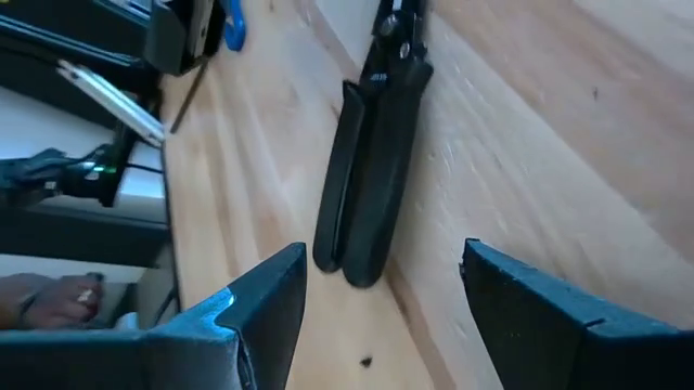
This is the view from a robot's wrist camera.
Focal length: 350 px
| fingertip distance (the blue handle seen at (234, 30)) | 277 millimetres |
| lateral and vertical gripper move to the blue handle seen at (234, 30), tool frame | left 115 millimetres, up 83 millimetres |
